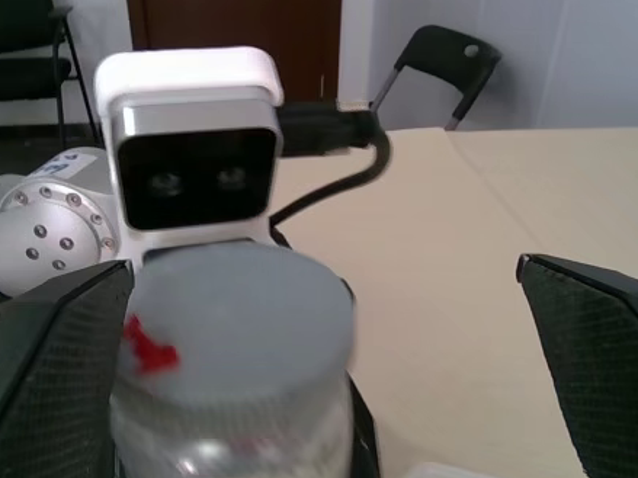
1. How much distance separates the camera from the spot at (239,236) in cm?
15.9 centimetres
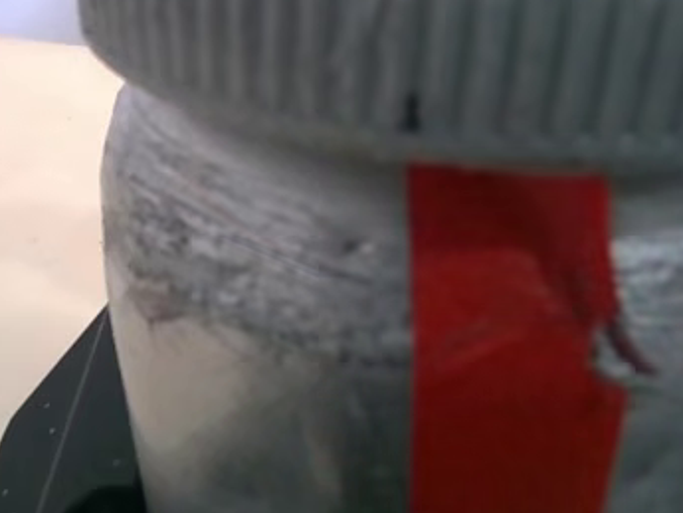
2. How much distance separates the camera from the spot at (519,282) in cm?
5.8 centimetres
